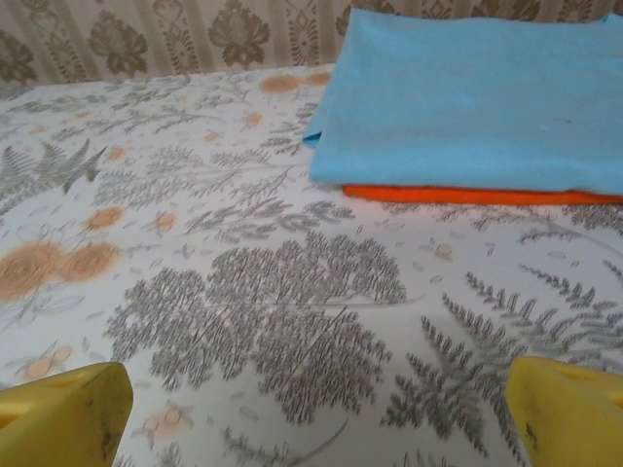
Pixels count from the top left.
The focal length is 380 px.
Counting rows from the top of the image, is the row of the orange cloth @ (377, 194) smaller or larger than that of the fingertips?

smaller

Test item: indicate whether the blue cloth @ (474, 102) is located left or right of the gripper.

right

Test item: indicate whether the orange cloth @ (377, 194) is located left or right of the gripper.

right

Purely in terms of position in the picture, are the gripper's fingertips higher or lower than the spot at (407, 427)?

higher

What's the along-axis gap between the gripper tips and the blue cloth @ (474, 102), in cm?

about 18.2 cm

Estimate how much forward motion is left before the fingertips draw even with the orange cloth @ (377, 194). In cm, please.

about 15.4 cm

